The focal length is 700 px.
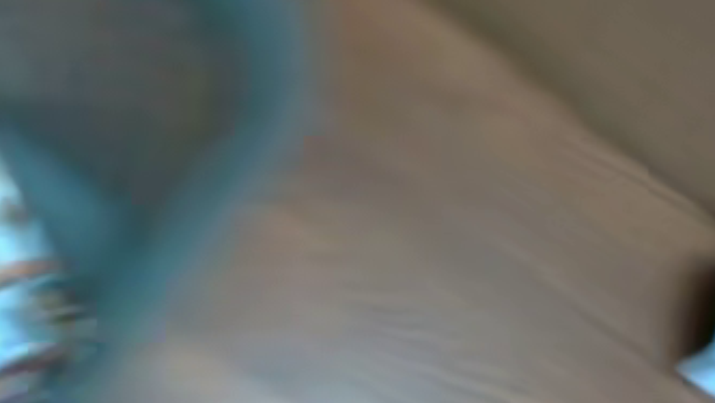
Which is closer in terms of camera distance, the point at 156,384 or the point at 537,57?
the point at 156,384

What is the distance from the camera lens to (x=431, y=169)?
1.974 feet

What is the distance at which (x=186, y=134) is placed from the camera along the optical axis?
1.758 feet

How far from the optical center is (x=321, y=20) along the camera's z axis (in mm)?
618

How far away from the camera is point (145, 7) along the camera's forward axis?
0.565 m

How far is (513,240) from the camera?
603 millimetres

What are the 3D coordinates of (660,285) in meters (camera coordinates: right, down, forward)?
(0.269, 0.076, 0.640)

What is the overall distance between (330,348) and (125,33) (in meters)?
0.293

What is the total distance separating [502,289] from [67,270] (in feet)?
1.114

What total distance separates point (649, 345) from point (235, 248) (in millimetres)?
365

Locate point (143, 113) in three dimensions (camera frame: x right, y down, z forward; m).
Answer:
(-0.165, -0.067, 0.531)

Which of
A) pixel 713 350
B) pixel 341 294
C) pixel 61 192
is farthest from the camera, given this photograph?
pixel 713 350

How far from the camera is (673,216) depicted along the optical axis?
0.675 meters

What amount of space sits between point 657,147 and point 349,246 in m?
0.322

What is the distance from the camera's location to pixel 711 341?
600 mm

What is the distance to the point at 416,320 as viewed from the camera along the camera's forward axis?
545 millimetres

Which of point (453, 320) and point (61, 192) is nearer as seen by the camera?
point (61, 192)

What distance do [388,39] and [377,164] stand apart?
4.88 inches

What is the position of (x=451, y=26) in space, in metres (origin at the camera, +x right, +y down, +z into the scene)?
(0.085, -0.160, 0.666)

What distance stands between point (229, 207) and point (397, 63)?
209 millimetres

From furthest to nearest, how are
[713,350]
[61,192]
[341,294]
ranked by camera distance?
1. [713,350]
2. [341,294]
3. [61,192]

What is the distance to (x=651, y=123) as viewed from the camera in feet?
2.163

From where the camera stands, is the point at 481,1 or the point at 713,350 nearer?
the point at 713,350
